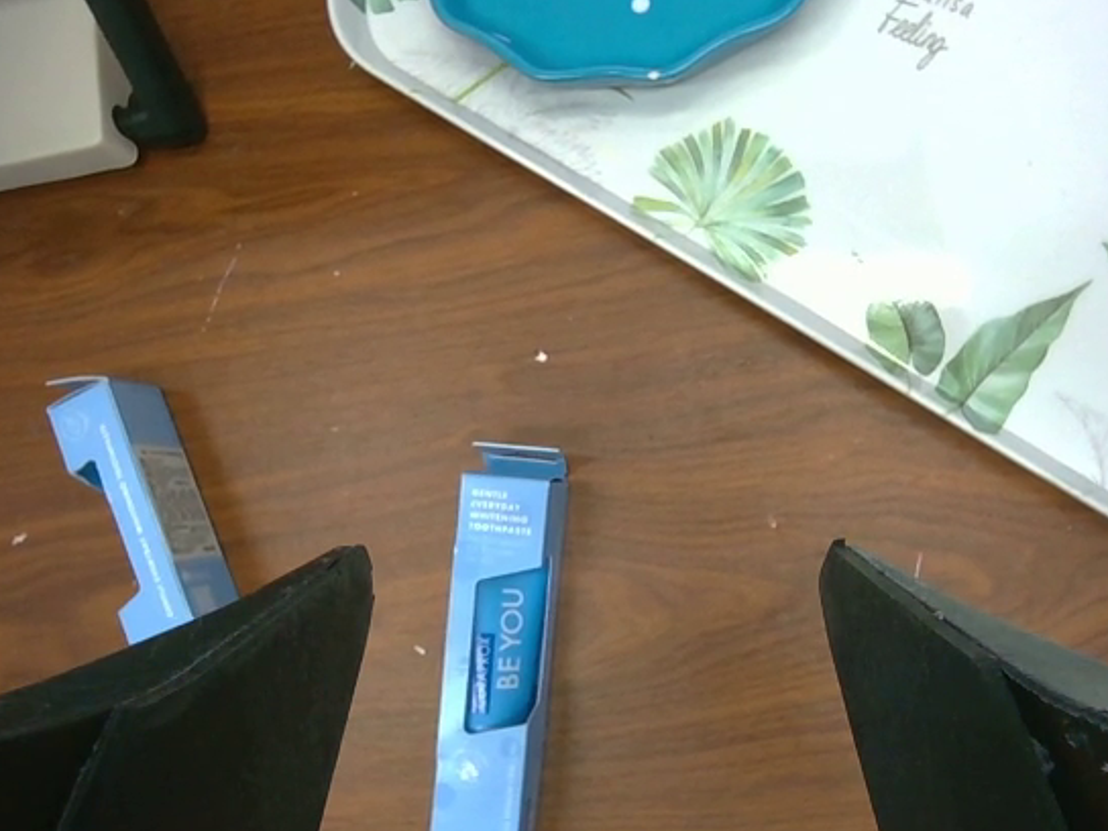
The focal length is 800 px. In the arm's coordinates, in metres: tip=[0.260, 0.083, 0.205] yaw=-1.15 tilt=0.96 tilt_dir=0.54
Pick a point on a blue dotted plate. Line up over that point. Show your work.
Blue dotted plate: at (559, 21)
Where the gripper would land: (676, 543)
Gap right in the image ≈ -0.044 m
Gap up in the image ≈ 0.218 m
Image right, in the arm's axes = (cos(yaw), sin(yaw)) = (cos(-1.15), sin(-1.15)) = (0.408, -0.913)
Image up, in the arm's axes = (-sin(yaw), cos(yaw)) = (0.913, 0.408)
Move = gap right * image right + gap up * image up = -0.044 * (0.408, -0.913) + 0.218 * (0.913, 0.408) = (0.181, 0.129) m
New position = tip + move = (0.260, 0.083) + (0.181, 0.129) = (0.441, 0.212) m
Length of the move = sqrt(0.181^2 + 0.129^2) = 0.222 m
Already lined up (within 0.02 m)? 0.222 >= 0.02, so no
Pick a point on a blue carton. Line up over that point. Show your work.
Blue carton: at (514, 500)
Where the gripper would land: (676, 543)
Gap right in the image ≈ -0.060 m
Gap up in the image ≈ 0.018 m
Image right, in the arm's axes = (cos(yaw), sin(yaw)) = (cos(-1.15), sin(-1.15)) = (0.408, -0.913)
Image up, in the arm's axes = (-sin(yaw), cos(yaw)) = (0.913, 0.408)
Move = gap right * image right + gap up * image up = -0.060 * (0.408, -0.913) + 0.018 * (0.913, 0.408) = (-0.008, 0.062) m
New position = tip + move = (0.260, 0.083) + (-0.008, 0.062) = (0.252, 0.145) m
Length of the move = sqrt((-0.008)^2 + 0.062^2) = 0.063 m
Already lined up (within 0.02 m)? 0.063 >= 0.02, so no
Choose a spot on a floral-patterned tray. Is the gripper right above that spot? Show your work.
Floral-patterned tray: at (962, 174)
Where the gripper would land: (676, 543)
Gap right in the image ≈ 0.117 m
Gap up in the image ≈ 0.146 m
Image right, in the arm's axes = (cos(yaw), sin(yaw)) = (cos(-1.15), sin(-1.15)) = (0.408, -0.913)
Image up, in the arm's axes = (-sin(yaw), cos(yaw)) = (0.913, 0.408)
Move = gap right * image right + gap up * image up = 0.117 * (0.408, -0.913) + 0.146 * (0.913, 0.408) = (0.181, -0.047) m
New position = tip + move = (0.260, 0.083) + (0.181, -0.047) = (0.441, 0.036) m
Length of the move = sqrt(0.181^2 + (-0.047)^2) = 0.187 m
Lined up (within 0.02 m)? 0.187 >= 0.02, so no
